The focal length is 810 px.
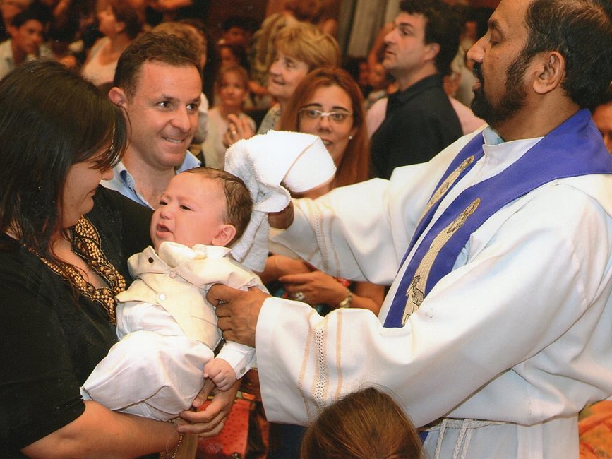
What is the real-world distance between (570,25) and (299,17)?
4.53 m

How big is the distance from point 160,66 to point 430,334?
1.64 meters

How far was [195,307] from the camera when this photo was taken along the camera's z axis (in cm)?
229

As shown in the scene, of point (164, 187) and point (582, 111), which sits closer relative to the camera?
point (582, 111)

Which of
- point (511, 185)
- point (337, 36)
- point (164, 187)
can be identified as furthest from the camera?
point (337, 36)

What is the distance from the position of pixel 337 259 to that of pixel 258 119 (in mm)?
2249

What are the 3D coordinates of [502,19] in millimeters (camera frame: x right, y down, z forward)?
(617, -658, 2550)

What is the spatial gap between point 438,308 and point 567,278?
35cm

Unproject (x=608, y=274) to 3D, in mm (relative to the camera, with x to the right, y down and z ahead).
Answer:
(864, 128, 2327)

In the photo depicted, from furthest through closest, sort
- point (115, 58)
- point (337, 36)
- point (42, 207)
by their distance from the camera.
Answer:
point (337, 36) → point (115, 58) → point (42, 207)

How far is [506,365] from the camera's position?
2.22m

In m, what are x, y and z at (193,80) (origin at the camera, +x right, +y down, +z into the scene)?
(-0.45, -0.59, 3.24)

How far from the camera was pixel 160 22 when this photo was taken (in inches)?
247

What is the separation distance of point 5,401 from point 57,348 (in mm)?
162

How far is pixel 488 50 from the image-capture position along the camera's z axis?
8.48 ft

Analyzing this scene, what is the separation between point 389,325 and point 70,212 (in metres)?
1.09

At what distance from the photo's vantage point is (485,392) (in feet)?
7.80

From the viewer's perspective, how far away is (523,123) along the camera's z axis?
2557mm

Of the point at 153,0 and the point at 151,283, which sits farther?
the point at 153,0

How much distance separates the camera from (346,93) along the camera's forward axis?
13.1 feet

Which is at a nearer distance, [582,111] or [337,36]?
[582,111]

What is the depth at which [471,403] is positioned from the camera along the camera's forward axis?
7.82ft

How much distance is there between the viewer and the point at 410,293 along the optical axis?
8.38ft
